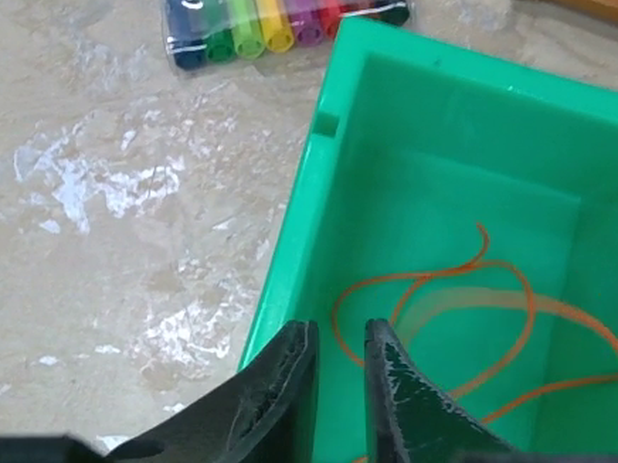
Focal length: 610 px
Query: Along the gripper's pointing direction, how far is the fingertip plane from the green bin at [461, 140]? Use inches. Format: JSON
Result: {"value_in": 3.9}
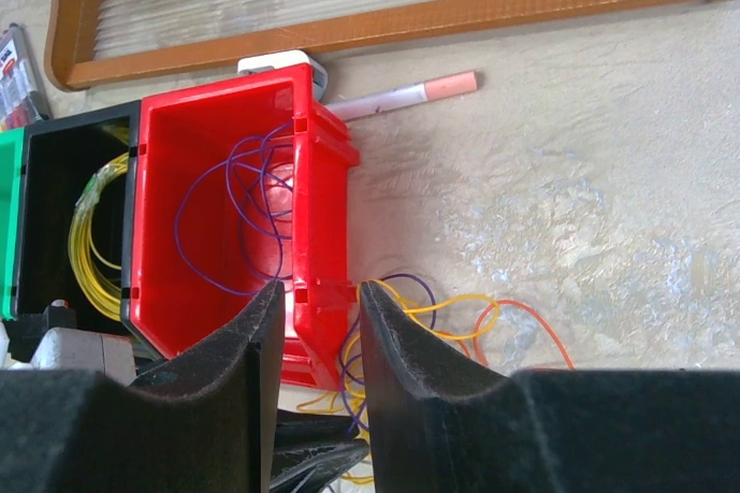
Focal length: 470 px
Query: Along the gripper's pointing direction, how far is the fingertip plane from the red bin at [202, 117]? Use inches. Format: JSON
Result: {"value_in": 6.5}
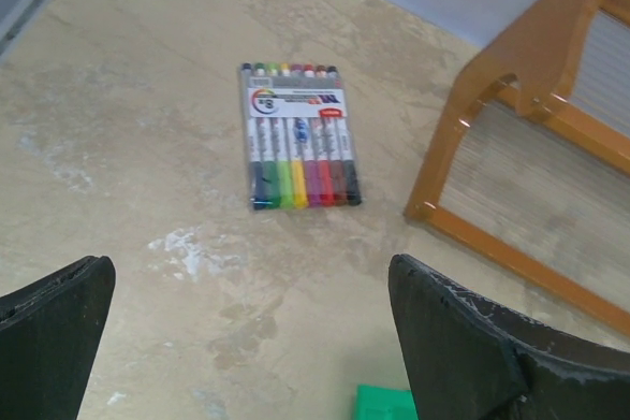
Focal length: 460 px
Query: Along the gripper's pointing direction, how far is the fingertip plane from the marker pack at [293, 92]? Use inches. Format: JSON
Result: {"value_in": 10.8}
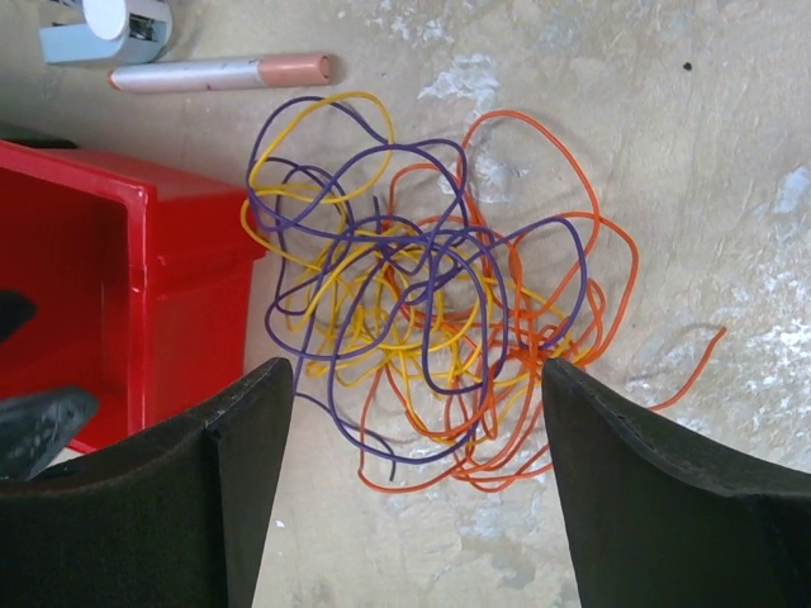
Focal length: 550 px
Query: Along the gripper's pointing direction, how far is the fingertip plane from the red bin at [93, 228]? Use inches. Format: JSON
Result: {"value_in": 5.5}
